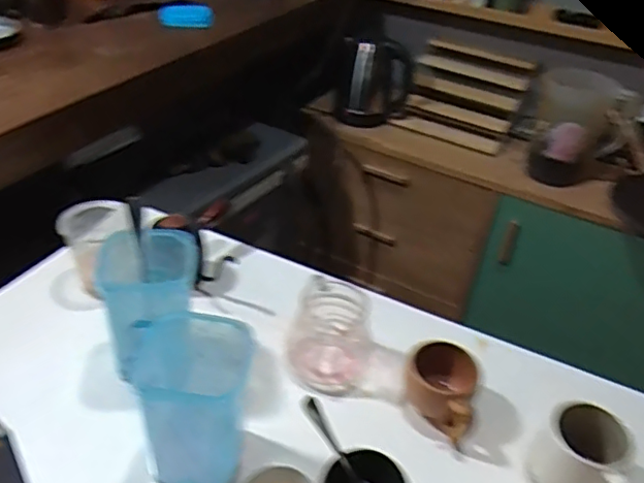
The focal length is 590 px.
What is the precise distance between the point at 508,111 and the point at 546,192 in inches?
10.29

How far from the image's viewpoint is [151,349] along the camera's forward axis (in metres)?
0.603

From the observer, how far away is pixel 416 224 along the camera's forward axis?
1.596 meters

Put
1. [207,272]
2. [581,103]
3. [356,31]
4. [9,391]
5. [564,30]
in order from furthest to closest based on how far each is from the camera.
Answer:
[356,31], [564,30], [581,103], [207,272], [9,391]

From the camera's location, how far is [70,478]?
591 mm

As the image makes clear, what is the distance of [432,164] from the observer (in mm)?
1463

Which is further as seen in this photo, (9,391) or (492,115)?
(492,115)

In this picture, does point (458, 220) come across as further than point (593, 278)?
Yes

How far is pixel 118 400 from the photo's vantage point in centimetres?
65.1

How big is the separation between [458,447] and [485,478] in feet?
0.132

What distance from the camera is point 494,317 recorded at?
1521 millimetres

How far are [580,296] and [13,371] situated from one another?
1.198 metres

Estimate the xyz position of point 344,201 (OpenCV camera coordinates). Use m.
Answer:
(0.058, -0.104, 1.552)

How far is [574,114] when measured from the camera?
52.09 inches

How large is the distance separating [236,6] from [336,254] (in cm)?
68.5

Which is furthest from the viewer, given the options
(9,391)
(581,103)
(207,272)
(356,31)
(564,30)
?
(356,31)

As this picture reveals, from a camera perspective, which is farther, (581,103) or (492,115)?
(492,115)

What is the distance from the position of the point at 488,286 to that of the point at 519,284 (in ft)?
0.255

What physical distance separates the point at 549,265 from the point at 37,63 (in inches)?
45.39

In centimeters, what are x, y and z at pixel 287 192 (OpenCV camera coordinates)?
(-8.1, -11.4, 137.6)

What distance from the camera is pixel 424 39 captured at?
5.292 ft

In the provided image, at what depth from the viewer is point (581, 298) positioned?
1399 millimetres

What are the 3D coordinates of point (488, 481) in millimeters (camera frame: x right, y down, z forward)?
(169, 244, 605)
